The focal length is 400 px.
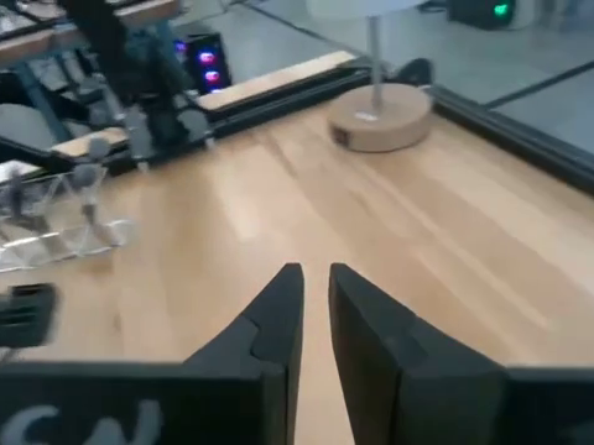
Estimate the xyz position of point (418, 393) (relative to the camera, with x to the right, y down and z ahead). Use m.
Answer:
(0.017, 0.024, 0.058)

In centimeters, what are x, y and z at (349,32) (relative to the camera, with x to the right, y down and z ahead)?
(41.7, -151.8, 323.3)

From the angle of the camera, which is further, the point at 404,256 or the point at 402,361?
the point at 404,256

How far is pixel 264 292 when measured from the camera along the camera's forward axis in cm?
8.6

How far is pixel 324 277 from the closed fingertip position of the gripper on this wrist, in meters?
0.284

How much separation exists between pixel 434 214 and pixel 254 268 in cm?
19.9

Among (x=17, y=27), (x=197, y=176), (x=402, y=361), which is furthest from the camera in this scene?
(x=17, y=27)

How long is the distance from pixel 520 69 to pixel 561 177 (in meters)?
2.506

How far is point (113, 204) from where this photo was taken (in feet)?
1.753

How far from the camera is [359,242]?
1.374ft

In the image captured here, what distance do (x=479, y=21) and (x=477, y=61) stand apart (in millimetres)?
521

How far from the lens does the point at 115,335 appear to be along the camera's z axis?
1.221ft

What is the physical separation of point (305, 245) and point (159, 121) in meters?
0.315

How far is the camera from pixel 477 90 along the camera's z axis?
2.410 m

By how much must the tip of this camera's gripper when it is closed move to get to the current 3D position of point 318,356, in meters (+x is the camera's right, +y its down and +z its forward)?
(0.012, 0.091, 0.219)

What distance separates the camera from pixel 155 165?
59.4 centimetres

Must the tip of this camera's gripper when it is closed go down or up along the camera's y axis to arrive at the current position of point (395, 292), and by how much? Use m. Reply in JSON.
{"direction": "down", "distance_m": 0.044}

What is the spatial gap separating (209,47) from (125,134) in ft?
6.035

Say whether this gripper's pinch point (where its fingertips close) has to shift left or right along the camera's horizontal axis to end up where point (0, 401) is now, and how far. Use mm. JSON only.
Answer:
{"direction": "left", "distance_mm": 30}

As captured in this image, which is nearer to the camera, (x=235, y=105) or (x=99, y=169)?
(x=99, y=169)

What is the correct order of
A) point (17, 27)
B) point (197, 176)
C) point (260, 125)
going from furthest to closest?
point (17, 27)
point (260, 125)
point (197, 176)

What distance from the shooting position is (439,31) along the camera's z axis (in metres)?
3.170

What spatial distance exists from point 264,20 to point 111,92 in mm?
3815

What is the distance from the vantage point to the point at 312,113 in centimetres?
64.7

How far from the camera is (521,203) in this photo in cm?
42.8

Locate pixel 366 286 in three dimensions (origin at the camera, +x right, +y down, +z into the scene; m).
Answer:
(0.016, 0.014, 0.092)
